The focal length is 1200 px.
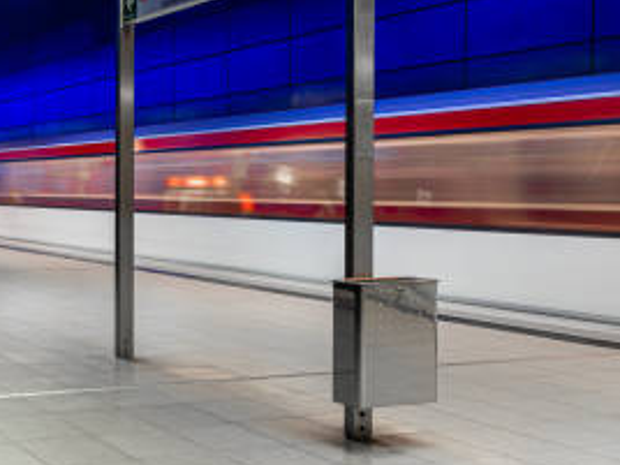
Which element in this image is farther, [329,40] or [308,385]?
[329,40]

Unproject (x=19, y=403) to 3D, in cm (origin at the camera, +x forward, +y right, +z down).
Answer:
(710, -175, 103)

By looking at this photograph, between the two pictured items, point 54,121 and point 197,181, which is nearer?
point 197,181

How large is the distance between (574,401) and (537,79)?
19.1 feet

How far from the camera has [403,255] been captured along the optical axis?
14.1 meters

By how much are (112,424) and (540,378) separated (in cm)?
329

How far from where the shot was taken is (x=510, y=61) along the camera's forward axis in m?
13.1

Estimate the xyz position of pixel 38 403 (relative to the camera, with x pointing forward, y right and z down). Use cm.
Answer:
(712, -164, 103)

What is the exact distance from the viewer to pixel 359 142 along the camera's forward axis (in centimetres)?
632

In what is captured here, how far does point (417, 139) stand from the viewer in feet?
45.2

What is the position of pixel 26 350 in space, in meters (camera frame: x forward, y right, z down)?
(9.35, -2.25, 0.94)

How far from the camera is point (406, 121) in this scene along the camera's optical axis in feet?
45.6

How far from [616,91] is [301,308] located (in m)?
3.87

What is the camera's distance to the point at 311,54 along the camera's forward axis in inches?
645

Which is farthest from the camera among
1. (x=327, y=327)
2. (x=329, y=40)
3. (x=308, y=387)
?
(x=329, y=40)

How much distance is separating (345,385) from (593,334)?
5.04m

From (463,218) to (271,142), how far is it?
13.6ft

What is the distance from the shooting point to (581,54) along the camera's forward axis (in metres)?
12.3

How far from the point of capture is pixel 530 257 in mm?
12296

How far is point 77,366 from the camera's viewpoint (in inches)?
338

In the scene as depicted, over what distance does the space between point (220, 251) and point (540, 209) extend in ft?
22.5

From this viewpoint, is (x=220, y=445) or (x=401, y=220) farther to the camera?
(x=401, y=220)

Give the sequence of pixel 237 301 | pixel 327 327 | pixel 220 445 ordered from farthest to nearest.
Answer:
pixel 237 301, pixel 327 327, pixel 220 445
